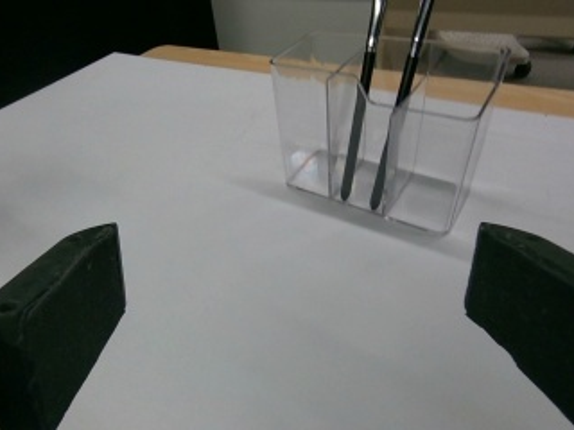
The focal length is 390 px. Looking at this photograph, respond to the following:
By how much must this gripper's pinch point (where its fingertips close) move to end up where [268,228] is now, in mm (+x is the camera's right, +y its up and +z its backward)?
(-15, -3, -169)

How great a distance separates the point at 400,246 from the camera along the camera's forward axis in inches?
10.14

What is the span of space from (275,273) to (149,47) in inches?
61.21

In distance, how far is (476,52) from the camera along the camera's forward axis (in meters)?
0.24

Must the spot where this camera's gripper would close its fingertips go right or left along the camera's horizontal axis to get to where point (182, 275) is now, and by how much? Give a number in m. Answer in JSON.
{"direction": "left", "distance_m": 0.071}

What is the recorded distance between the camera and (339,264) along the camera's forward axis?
251 mm

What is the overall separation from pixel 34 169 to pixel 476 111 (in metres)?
0.40

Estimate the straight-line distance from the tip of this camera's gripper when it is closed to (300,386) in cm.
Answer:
11.5

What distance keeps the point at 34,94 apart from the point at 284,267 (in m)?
0.50

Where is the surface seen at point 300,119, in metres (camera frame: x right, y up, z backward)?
(0.009, 0.065, -0.264)

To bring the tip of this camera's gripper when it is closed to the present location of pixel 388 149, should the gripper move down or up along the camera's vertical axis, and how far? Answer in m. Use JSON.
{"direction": "up", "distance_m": 0.046}

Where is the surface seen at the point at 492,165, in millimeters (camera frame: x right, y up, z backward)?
(156, 38, -308)

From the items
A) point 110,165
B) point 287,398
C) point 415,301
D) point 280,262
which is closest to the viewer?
point 287,398

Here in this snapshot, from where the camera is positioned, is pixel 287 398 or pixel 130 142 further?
pixel 130 142

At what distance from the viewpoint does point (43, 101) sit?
1.669 feet

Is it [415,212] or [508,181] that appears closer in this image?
[415,212]

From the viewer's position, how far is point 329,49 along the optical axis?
0.916 ft

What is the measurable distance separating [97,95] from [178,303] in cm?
38.6

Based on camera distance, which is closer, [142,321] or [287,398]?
[287,398]

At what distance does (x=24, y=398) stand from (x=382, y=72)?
27.1cm

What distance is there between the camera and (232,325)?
225mm

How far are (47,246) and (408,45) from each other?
0.973 ft

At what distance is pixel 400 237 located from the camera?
26.4cm

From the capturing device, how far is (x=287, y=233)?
27.6 centimetres

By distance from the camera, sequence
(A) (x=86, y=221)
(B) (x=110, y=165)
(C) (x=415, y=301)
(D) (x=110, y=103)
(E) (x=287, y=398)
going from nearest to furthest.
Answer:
(E) (x=287, y=398), (C) (x=415, y=301), (A) (x=86, y=221), (B) (x=110, y=165), (D) (x=110, y=103)

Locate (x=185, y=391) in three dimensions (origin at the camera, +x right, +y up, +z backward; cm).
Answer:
(-5.3, -9.2, -19.8)

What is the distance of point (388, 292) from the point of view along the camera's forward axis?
0.762 feet
